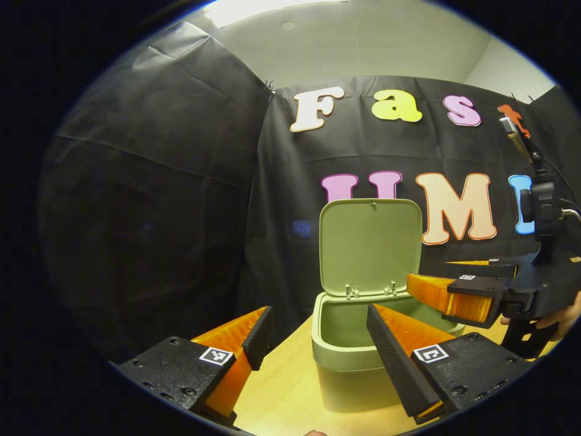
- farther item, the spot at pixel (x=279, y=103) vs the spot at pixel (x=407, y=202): The spot at pixel (x=279, y=103).
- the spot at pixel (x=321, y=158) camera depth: 760 mm.
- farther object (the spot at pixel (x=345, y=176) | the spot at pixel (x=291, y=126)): The spot at pixel (x=291, y=126).
